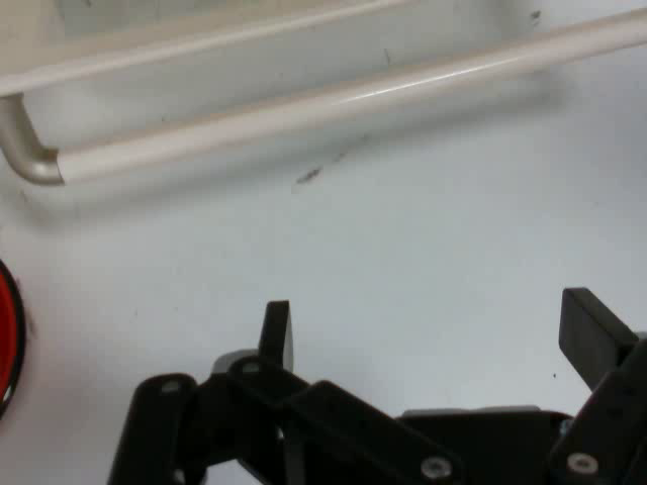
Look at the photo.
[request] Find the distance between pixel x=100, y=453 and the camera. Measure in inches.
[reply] around 13.4 in
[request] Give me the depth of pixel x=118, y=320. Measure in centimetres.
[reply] around 36.3 cm
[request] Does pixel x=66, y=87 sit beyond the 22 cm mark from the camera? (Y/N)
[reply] Y
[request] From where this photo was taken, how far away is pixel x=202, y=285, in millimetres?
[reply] around 371 mm
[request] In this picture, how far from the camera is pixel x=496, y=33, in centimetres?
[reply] around 43.7 cm
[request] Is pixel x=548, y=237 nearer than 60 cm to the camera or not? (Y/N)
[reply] Y
